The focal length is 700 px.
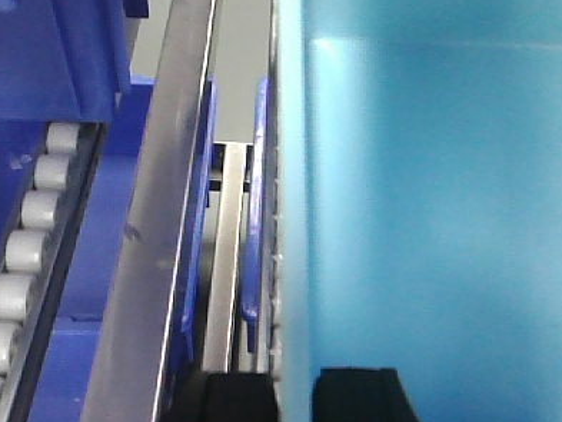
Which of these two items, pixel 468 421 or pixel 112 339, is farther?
pixel 112 339

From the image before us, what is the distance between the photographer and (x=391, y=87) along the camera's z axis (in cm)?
23.2

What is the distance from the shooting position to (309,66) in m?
0.24

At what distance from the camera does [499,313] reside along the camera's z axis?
0.21 metres

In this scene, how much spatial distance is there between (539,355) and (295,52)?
13.1 cm

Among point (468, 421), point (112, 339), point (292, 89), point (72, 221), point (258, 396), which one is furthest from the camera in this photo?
point (72, 221)

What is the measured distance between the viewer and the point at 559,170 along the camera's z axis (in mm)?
215

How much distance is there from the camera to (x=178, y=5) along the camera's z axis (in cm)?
60.6

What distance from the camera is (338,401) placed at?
3.98 inches

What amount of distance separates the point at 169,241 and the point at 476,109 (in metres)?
0.26

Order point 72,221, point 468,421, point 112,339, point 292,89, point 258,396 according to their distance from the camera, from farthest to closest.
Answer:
point 72,221 > point 112,339 > point 468,421 > point 292,89 > point 258,396

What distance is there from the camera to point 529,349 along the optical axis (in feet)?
0.69

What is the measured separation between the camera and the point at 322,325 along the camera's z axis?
22.1 centimetres

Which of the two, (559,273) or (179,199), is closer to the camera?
(559,273)

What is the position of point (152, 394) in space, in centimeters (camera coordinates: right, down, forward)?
(-6.7, 9.5, 36.6)

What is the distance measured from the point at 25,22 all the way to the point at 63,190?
0.12 metres

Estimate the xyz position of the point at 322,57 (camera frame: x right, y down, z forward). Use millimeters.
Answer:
(14, -53, 244)

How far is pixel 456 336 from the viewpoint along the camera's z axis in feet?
0.69

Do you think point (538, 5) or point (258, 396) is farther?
point (538, 5)

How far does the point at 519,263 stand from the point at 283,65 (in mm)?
113

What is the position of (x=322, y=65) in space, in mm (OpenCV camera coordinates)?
(14, -50, 243)

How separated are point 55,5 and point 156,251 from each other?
0.591 feet

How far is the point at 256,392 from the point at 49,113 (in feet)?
1.56
